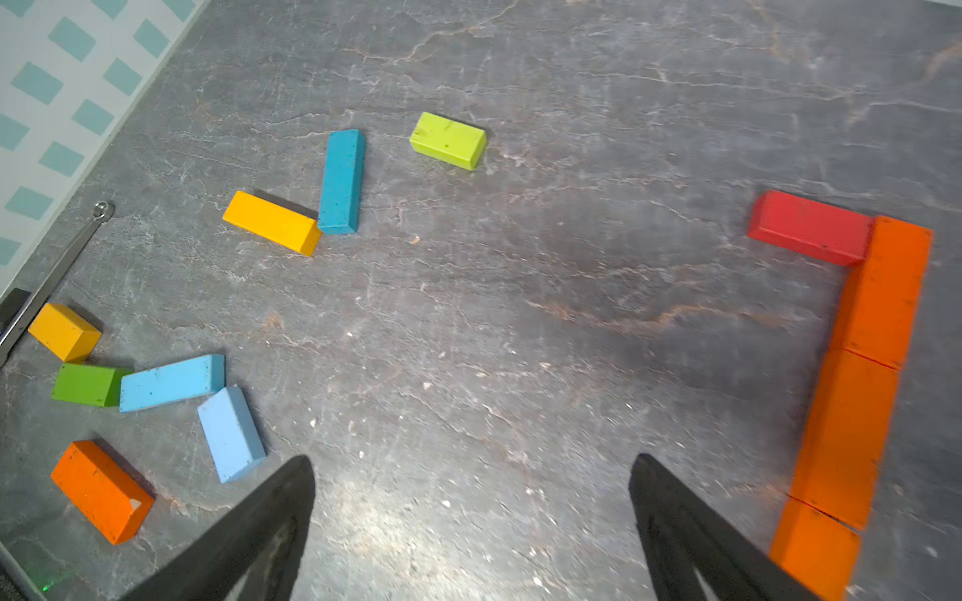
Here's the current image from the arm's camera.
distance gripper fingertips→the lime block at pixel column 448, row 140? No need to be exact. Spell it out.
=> twenty-six centimetres
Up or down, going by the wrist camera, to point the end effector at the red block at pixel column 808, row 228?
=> up
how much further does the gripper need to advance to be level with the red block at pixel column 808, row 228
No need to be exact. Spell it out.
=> sixteen centimetres
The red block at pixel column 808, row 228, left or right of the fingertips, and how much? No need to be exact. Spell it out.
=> right by twenty-two centimetres
